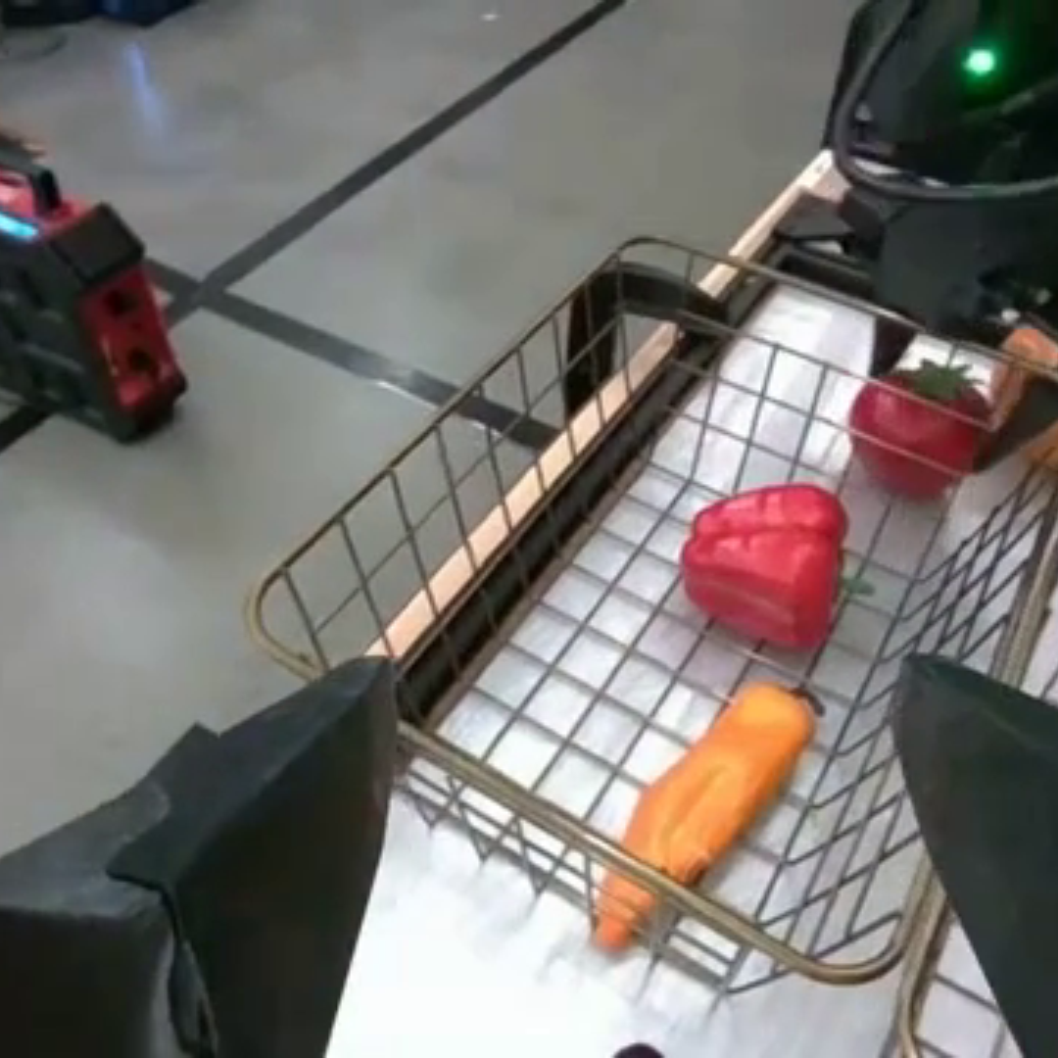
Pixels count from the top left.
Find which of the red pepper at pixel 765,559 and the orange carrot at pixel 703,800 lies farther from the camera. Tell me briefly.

The red pepper, by depth.

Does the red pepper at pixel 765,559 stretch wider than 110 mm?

No

